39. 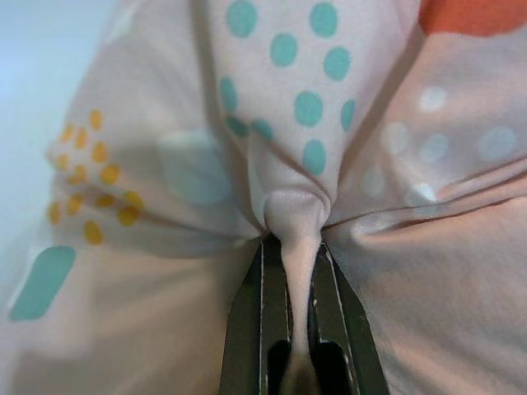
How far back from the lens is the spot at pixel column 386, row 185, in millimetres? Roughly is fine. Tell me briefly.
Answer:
79 mm from the camera.
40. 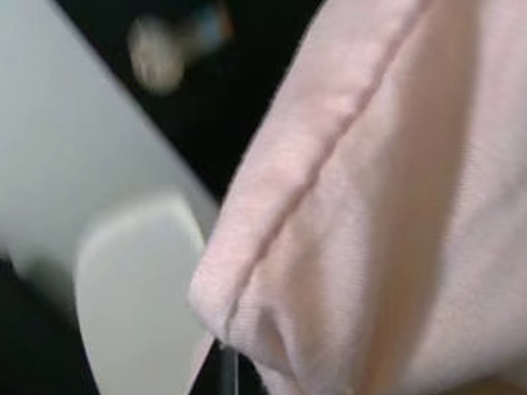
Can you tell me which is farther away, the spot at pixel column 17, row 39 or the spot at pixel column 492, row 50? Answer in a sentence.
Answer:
The spot at pixel column 17, row 39 lies farther out.
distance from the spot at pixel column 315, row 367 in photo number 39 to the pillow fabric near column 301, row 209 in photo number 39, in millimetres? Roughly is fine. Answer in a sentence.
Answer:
I'd say 34 mm.
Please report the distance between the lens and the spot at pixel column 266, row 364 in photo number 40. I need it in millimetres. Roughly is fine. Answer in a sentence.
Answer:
I'd estimate 65 mm.
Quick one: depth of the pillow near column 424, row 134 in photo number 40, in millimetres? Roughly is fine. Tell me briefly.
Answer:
Somewhere near 67 mm.
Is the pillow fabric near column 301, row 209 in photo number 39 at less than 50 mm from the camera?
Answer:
no
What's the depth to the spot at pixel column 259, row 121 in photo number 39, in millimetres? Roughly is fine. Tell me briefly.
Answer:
Roughly 72 mm.
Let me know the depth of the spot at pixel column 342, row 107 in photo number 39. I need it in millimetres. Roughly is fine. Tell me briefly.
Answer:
73 mm, roughly.
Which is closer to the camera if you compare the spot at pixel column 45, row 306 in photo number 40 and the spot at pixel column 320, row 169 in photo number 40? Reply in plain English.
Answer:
Looks like the spot at pixel column 320, row 169 in photo number 40.
